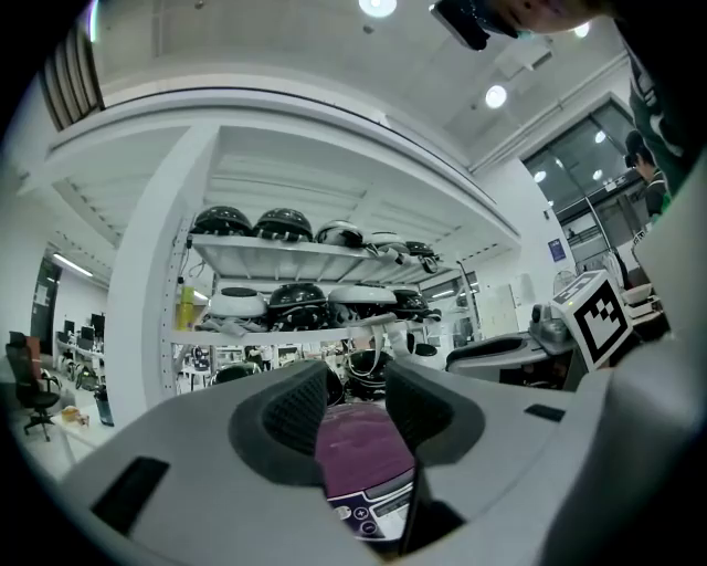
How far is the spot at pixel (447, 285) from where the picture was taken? 204.0 inches.
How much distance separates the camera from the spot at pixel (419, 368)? 3.8 inches.
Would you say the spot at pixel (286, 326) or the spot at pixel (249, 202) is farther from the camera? The spot at pixel (249, 202).
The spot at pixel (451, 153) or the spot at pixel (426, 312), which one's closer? The spot at pixel (426, 312).
